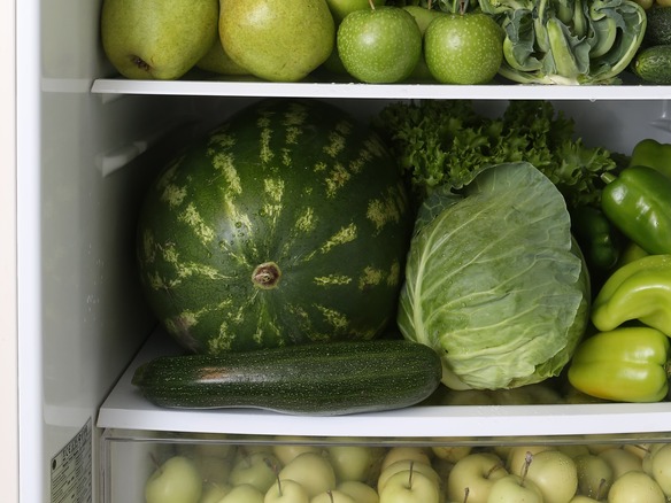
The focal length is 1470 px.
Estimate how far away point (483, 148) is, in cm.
125.7
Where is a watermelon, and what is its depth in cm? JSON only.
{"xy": [275, 232], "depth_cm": 113.0}
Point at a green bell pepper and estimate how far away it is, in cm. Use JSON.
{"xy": [665, 219], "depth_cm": 119.8}
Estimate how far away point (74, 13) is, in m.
1.047
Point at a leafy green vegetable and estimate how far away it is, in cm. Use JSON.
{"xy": [488, 144], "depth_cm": 123.7}
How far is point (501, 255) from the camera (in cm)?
114.5
